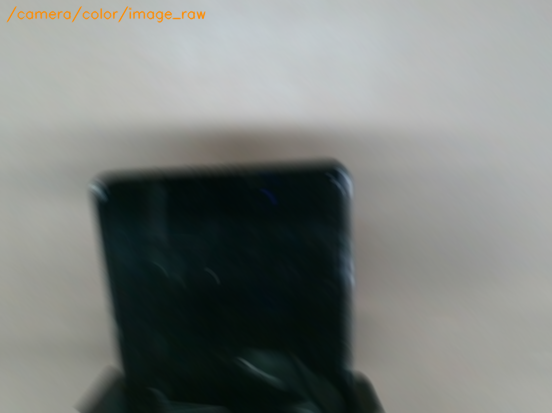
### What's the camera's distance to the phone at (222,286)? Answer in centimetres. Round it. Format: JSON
{"estimate_cm": 12}

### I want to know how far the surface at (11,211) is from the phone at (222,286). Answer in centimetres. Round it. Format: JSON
{"estimate_cm": 13}

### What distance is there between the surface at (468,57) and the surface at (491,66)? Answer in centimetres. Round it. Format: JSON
{"estimate_cm": 1}

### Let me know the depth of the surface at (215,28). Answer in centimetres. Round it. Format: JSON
{"estimate_cm": 18}

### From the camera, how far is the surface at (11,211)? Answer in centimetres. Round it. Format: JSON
{"estimate_cm": 20}

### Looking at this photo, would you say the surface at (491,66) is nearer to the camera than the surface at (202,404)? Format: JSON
{"estimate": false}

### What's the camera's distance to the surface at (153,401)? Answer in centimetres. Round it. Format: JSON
{"estimate_cm": 13}

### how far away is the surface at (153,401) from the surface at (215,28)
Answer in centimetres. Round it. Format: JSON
{"estimate_cm": 14}

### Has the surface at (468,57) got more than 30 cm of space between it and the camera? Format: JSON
{"estimate": false}

